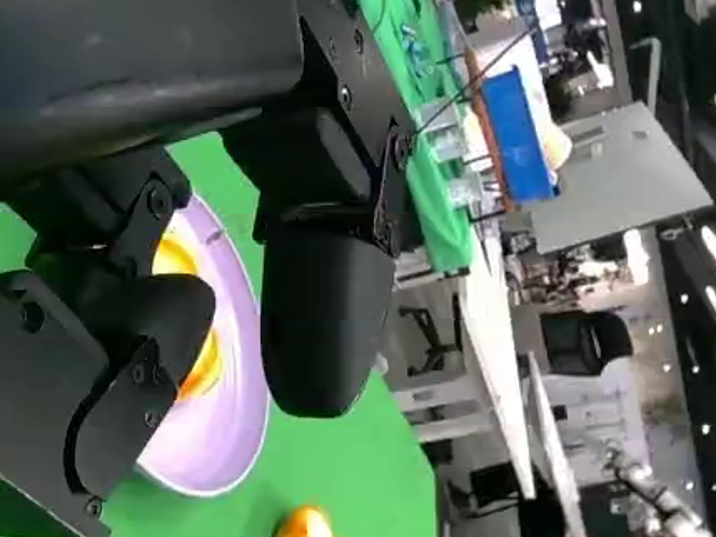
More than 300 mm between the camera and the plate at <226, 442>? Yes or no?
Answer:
Yes
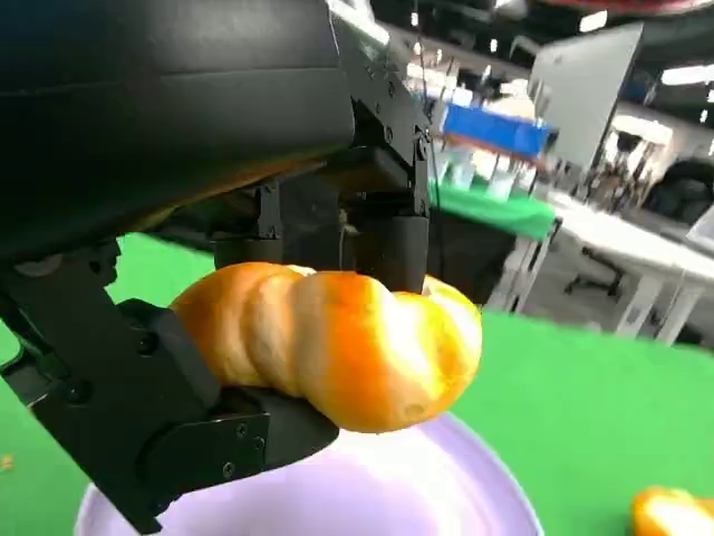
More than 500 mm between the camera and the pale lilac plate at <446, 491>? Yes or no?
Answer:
No
